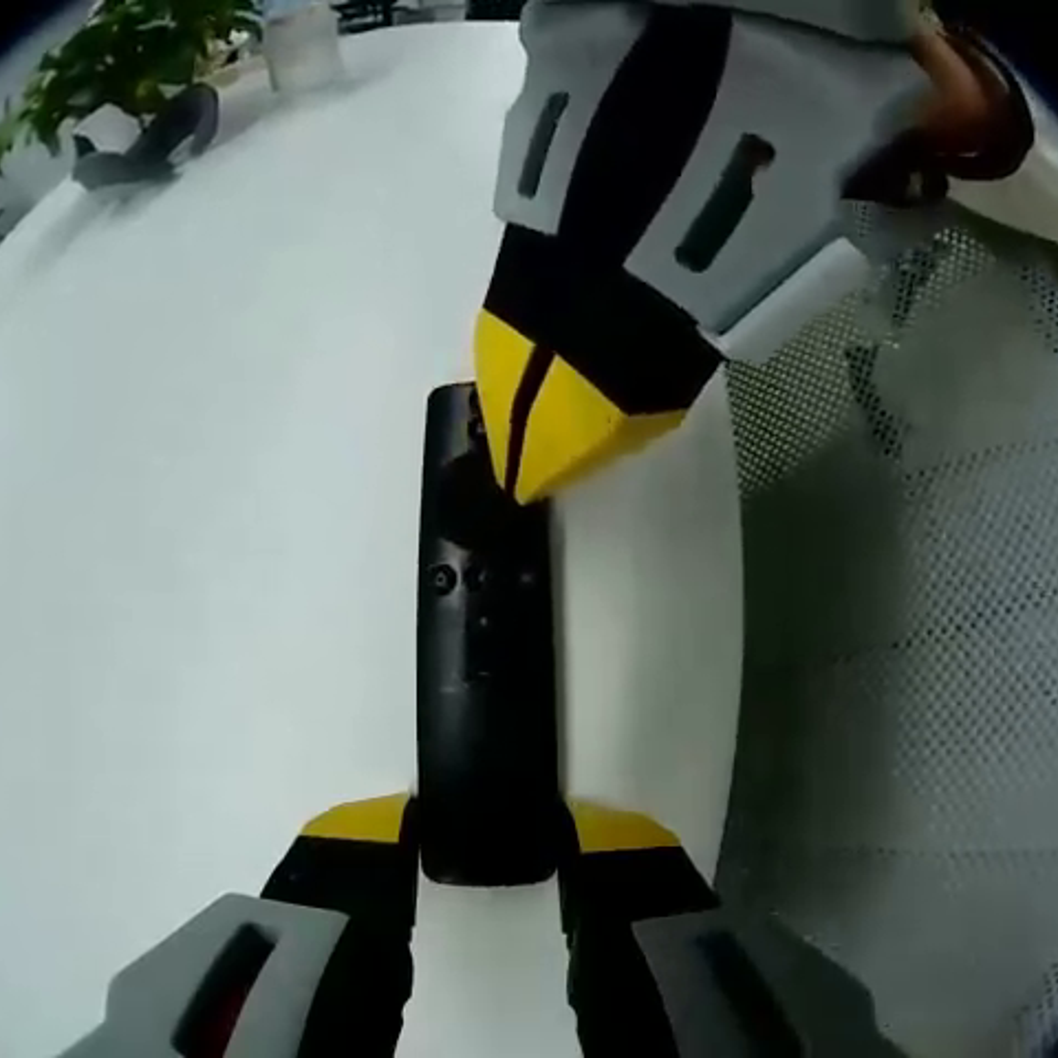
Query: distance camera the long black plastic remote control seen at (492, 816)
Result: around 11.5 centimetres
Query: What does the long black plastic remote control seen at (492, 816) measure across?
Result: around 3.8 centimetres
